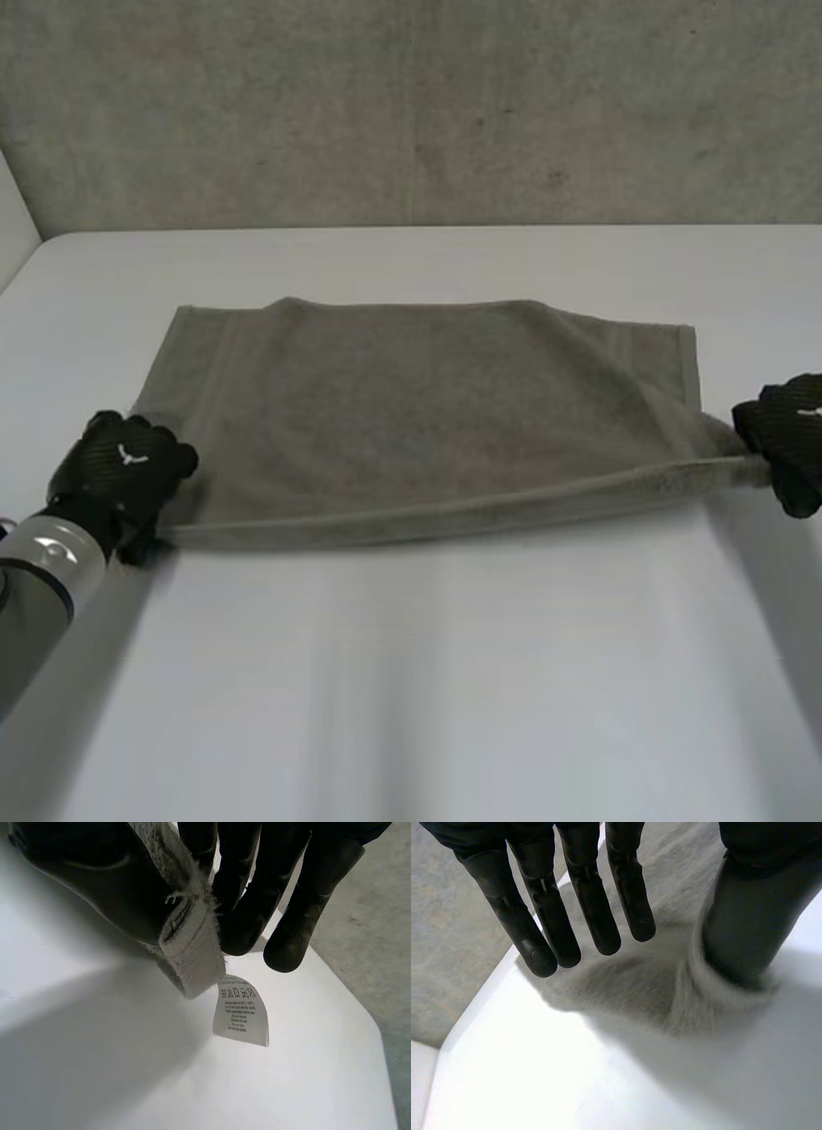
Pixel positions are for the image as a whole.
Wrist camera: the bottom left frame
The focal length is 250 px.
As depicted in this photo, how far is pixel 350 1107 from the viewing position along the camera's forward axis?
0.982ft

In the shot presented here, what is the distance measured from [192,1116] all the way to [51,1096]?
88 millimetres

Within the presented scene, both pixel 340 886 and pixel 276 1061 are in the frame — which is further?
pixel 340 886

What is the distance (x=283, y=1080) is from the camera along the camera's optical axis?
0.804 feet

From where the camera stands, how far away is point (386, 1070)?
464 mm

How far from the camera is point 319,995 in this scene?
45.6 centimetres

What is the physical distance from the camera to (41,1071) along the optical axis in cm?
13.5

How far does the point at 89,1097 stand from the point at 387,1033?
0.690m

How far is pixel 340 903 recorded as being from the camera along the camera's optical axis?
22.47 inches

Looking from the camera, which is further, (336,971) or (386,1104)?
(336,971)

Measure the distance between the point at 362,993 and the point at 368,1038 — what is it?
0.475 ft

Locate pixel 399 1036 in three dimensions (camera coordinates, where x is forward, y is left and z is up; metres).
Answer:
(0.592, -0.463, -0.148)

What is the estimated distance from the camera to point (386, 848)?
50.3cm

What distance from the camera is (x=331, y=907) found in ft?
1.908

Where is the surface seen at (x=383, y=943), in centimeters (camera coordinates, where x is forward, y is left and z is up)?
(55.4, -39.9, 6.6)

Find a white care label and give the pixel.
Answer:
(241, 1010)

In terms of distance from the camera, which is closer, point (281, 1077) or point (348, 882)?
point (281, 1077)

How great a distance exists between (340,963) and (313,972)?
14.0 centimetres
